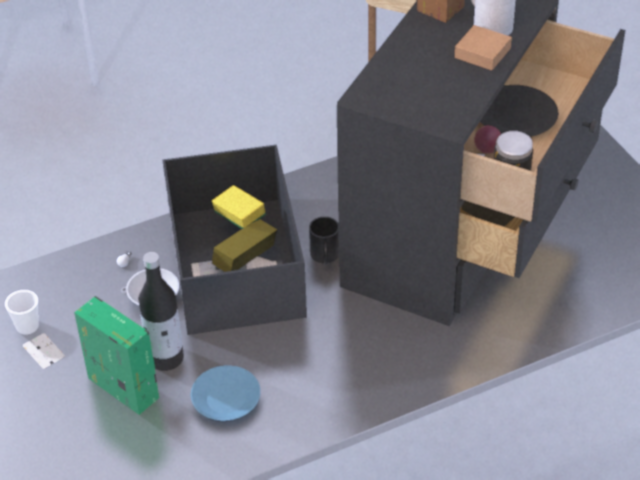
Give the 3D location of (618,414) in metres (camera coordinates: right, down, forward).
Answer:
(0.821, 0.480, 3.967)

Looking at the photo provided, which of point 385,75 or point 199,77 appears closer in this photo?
point 385,75

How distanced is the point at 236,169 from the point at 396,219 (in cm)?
49.9

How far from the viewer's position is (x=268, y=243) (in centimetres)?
316.7

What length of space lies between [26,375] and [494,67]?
45.50 inches

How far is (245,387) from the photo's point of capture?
296.9 centimetres

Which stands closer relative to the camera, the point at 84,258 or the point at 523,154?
the point at 523,154

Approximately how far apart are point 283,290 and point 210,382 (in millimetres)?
247

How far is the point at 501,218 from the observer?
9.830ft

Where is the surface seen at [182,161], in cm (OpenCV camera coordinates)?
(-30.8, -17.6, 323.7)

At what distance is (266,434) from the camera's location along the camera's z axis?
2891 mm

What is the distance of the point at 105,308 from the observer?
2.86m

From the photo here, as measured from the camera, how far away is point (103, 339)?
2.84 meters

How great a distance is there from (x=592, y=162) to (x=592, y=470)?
35.13 inches

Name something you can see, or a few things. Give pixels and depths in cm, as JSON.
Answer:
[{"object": "box", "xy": [483, 47], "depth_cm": 288.1}, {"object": "block", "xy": [244, 246], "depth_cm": 310.1}]

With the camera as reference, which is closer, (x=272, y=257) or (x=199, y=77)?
(x=272, y=257)

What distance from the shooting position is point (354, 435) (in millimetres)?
2886

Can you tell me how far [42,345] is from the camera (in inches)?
120.90
